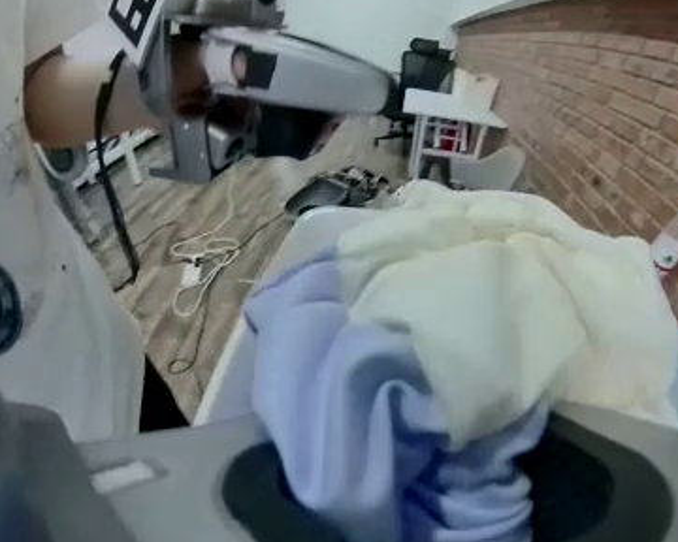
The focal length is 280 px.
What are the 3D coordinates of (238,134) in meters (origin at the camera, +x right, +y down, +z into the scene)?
(-0.073, -0.090, 0.191)

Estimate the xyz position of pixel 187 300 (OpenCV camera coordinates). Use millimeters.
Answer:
(-840, 162, 1614)

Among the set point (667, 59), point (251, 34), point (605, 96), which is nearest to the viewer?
point (251, 34)

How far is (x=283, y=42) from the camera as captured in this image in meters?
0.129

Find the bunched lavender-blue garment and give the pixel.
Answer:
(396,418)

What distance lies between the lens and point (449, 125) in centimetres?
151.4

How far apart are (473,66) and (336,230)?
2.838 metres

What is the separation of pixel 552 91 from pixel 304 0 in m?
4.216

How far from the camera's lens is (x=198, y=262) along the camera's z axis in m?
1.807

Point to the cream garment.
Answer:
[492, 285]

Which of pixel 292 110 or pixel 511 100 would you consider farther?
pixel 511 100

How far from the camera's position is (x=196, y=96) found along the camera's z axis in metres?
0.172

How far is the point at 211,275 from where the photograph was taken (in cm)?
171.7

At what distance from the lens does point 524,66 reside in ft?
3.446

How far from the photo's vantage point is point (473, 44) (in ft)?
6.819

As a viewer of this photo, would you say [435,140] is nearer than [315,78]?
No

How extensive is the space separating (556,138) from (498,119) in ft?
2.424

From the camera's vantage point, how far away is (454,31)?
2.969m

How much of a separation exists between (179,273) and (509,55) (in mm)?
2393
